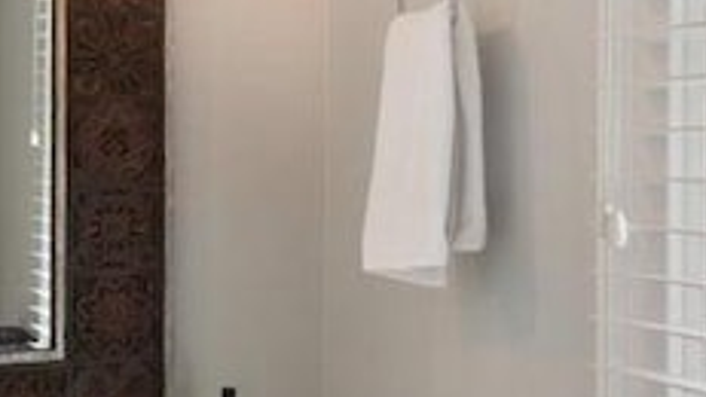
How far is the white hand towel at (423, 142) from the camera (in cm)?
171.5
